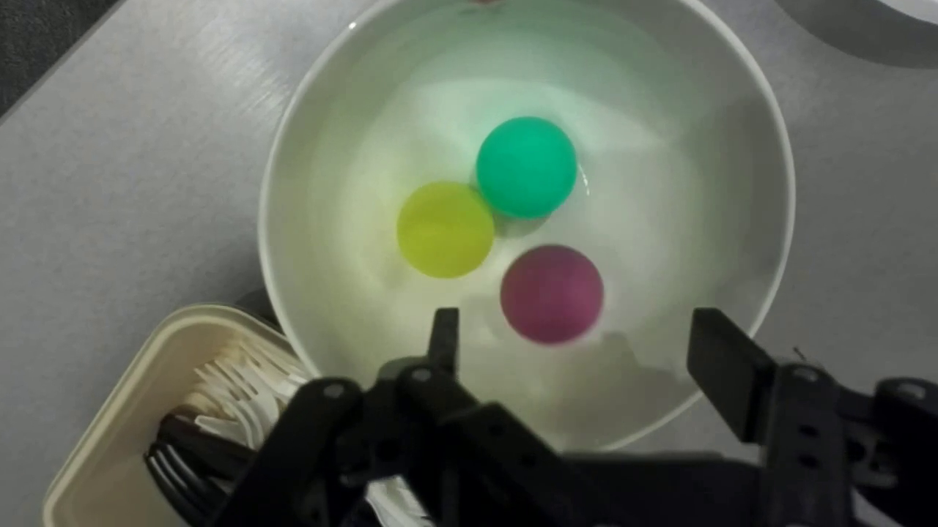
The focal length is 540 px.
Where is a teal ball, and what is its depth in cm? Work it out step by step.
Position in the image: (525, 167)
Endpoints: (475, 168), (578, 168)
Apparent span = 578 - 475 = 103 px
Real span ≈ 4.0 cm
Distance = focal length * real span / apparent span = 540 * 4.0 / 103 = 21.0 cm
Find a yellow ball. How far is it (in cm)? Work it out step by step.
Position in the image: (445, 230)
Endpoints: (396, 230), (495, 230)
Apparent span = 495 - 396 = 99 px
Real span ≈ 4.0 cm
Distance = focal length * real span / apparent span = 540 * 4.0 / 99 = 21.8 cm
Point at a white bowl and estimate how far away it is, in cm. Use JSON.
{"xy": [681, 220], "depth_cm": 21.8}
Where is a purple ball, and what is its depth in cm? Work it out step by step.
Position in the image: (552, 294)
Endpoints: (500, 294), (604, 294)
Apparent span = 604 - 500 = 104 px
Real span ≈ 4.5 cm
Distance = focal length * real span / apparent span = 540 * 4.5 / 104 = 23.4 cm
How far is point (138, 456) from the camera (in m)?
0.251
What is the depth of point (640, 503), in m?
0.085
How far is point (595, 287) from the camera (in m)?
0.232
